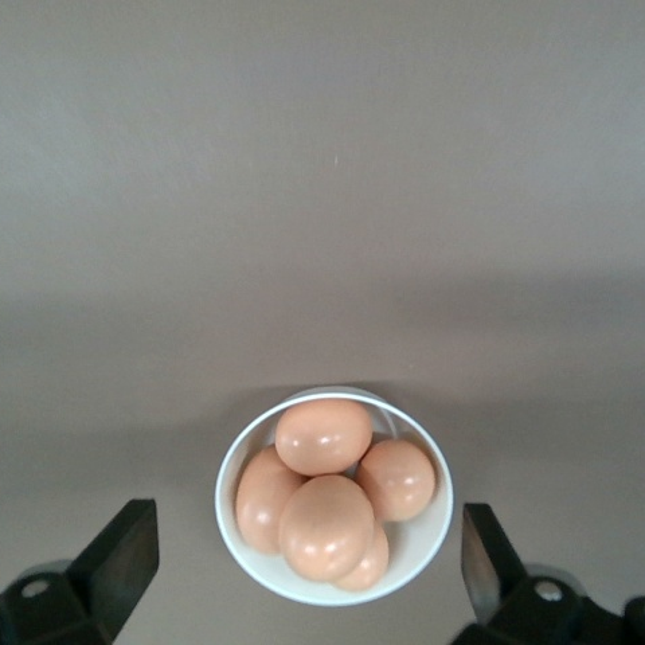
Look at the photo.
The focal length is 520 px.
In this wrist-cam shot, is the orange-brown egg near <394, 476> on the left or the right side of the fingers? Right
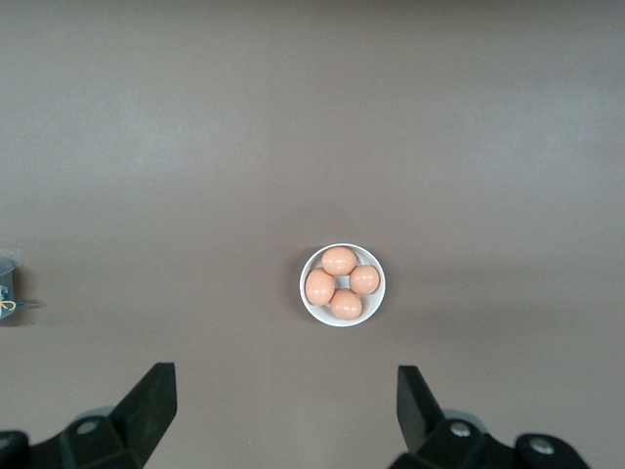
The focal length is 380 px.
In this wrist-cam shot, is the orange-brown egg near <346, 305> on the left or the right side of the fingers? Right
